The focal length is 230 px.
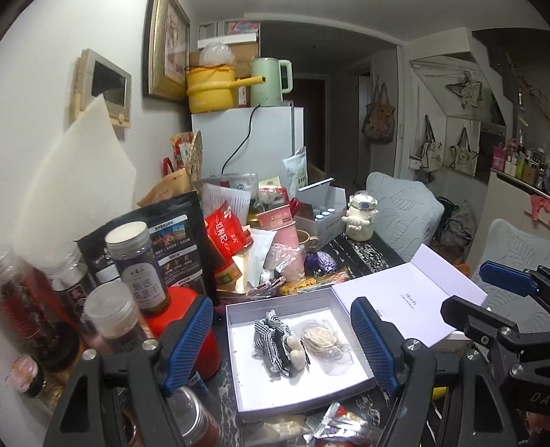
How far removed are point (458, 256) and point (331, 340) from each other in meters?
1.938

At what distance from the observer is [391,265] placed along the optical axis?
610 millimetres

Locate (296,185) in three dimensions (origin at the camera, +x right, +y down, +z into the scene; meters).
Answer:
(0.066, -0.119, 0.706)

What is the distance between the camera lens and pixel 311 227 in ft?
2.148

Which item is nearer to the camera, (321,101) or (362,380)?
(362,380)

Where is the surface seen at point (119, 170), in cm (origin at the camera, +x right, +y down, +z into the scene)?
(-35.5, -12.6, 42.2)

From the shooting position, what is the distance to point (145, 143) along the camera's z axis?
61.6 centimetres

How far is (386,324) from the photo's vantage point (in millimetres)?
84

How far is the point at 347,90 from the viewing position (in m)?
2.922

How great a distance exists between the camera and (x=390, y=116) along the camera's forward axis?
6.025 feet

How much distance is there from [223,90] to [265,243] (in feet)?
2.435

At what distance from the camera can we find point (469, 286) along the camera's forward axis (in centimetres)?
32.3

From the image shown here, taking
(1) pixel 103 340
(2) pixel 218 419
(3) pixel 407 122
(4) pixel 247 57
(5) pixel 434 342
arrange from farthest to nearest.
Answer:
1. (3) pixel 407 122
2. (4) pixel 247 57
3. (5) pixel 434 342
4. (2) pixel 218 419
5. (1) pixel 103 340

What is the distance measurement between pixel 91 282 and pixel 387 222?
2.900 ft

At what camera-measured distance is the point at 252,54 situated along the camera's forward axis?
94.5cm

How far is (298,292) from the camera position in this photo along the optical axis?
17.82 inches

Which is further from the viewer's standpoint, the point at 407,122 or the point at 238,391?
the point at 407,122

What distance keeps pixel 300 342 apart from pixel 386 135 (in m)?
2.186

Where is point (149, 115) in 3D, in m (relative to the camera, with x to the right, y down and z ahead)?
(-0.425, -0.374, 0.630)

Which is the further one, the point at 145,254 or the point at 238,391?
the point at 238,391

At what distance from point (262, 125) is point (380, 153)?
174.8 cm

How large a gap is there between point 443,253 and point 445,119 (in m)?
1.352

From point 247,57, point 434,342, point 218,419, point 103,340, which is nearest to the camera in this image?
point 103,340
